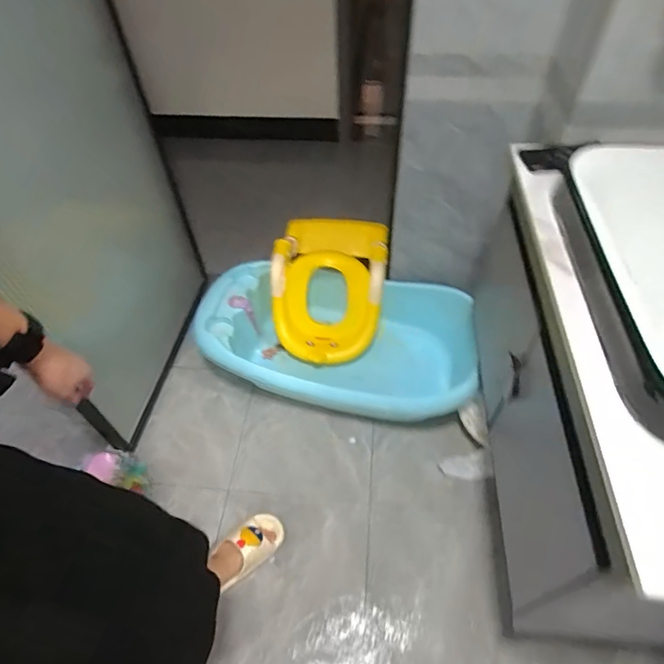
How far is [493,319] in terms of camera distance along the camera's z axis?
149.3cm

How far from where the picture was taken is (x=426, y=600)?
107.9cm

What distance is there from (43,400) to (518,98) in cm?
138.0

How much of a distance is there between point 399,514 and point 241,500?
0.438m

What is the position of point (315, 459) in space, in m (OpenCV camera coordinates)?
(-0.049, 0.379, 1.324)

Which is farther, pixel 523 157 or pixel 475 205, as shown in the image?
pixel 475 205

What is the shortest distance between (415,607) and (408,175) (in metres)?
1.127

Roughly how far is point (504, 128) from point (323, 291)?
805mm

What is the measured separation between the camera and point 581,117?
884mm

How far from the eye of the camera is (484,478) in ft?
4.088

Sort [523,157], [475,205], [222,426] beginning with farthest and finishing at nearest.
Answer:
[222,426], [475,205], [523,157]

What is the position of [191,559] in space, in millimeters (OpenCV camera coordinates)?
(-242, 394, 774)

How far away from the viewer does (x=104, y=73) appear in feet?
3.516

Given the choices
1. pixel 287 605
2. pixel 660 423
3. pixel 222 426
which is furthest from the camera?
pixel 222 426

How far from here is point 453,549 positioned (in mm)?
1135

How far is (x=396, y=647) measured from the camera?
3.393 ft

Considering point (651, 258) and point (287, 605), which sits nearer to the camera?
point (651, 258)

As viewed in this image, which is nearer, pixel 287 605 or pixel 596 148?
pixel 596 148

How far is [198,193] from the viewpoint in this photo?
231.6 cm

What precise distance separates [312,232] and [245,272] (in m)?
0.313

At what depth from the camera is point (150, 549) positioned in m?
0.620

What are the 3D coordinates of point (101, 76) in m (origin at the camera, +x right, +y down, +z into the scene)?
(-0.542, -0.602, 1.064)

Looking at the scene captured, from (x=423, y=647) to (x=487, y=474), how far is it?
456mm
